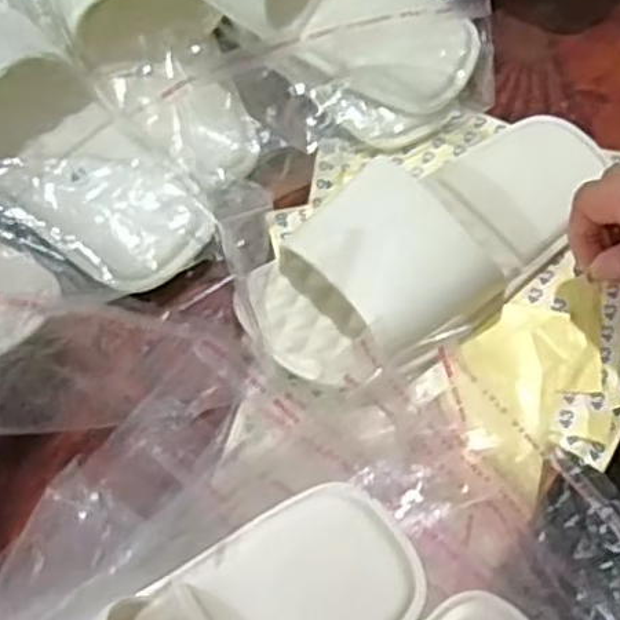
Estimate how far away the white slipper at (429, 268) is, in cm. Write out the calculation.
Edges: (276, 364), (568, 122)
Actual size across the view ≈ 20.5 cm
Apparent size = √((568 - 276)² + (364 - 122)²) = 379 px
Focal length ≈ 860 px
Depth = focal length × actual size / apparent size = 860 × 20.5 / 379 = 46.5 cm
